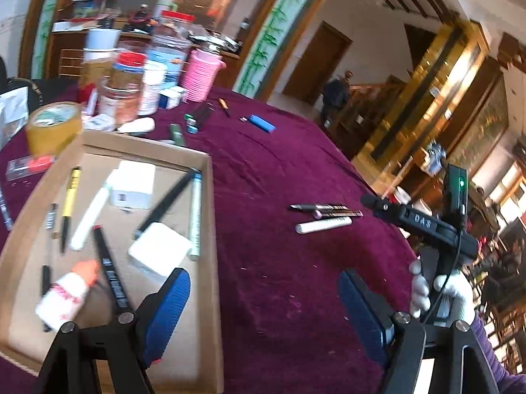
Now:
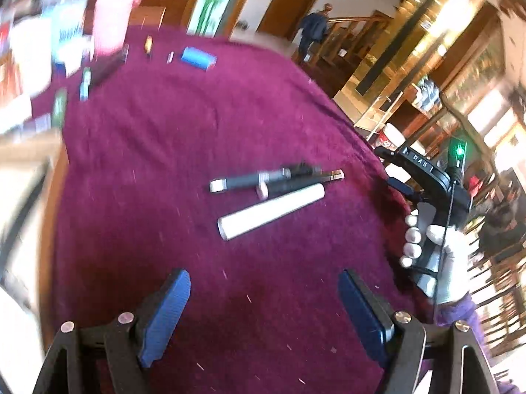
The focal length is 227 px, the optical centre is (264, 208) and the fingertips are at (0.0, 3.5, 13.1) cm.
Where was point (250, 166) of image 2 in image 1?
[310, 201]
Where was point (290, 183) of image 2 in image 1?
[331, 213]
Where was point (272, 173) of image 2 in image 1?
[322, 206]
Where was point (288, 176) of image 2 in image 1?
[331, 209]
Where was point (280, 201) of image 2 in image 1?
[328, 221]
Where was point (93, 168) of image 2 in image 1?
[219, 183]
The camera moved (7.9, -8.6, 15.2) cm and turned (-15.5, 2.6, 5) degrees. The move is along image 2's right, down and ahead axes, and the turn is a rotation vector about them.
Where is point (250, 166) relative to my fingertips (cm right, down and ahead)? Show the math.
In image 1: (310, 201)
Lens distortion: small
Without the rotation = (310, 201) rotated by (15.5, -2.6, -5) degrees = (298, 134)
Shift in x = 298 - 250 = 48 px
Pixels from centre = 298 - 264 = 34 px
Depth = (focal length × move right - pixels from centre × move ahead) / shift = (227 × 7.9 - 34 × 15.2) / 48 = (1793.3 - 516.8) / 48 = 1276.5 / 48 = 26.6 cm
Right of the camera = (x - centre x) × depth / focal length = (250 - 264) × 26.6 / 227 = -1.6 cm
Down from the camera = (y - centre y) × depth / focal length = (166 - 208) × 26.6 / 227 = -4.9 cm
From the fingertips = (right, down, depth) - fingertips = (-1.6, -4.9, 26.6) - (0.0, 3.5, 13.1) = (-1.6, -8.4, 13.5) cm
If I closed now, would that point be between the fingertips? no
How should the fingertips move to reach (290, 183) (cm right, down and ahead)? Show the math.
In image 1: (331, 213)
Lens distortion: small
Without the rotation = (331, 213) rotated by (15.5, -2.6, -5) degrees = (319, 145)
Shift in y = 145 - 183 = -38 px
Pixels from centre = 145 - 208 = -63 px
Depth = (focal length × move down - pixels from centre × move ahead) / shift = (227 × (-8.6) - (-63) × 15.2) / (-38) = (-1952.2 - (-957.6)) / (-38) = -994.6 / (-38) = 26.2 cm
Right of the camera = (x - centre x) × depth / focal length = (290 - 264) × 26.2 / 227 = 3.0 cm
Down from the camera = (y - centre y) × depth / focal length = (183 - 208) × 26.2 / 227 = -2.9 cm
From the fingertips = (right, down, depth) - fingertips = (3.0, -2.9, 26.2) - (0.0, 3.5, 13.1) = (3.0, -6.4, 13.1) cm
If I closed now, would that point be between the fingertips? no
